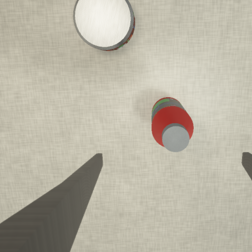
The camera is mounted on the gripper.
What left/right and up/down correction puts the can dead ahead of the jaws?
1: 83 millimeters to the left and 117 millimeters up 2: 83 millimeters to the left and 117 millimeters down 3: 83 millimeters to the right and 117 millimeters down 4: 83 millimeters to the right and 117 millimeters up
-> 1
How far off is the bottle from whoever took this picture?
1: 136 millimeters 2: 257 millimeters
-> 2
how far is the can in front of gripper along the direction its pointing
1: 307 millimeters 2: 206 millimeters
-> 2
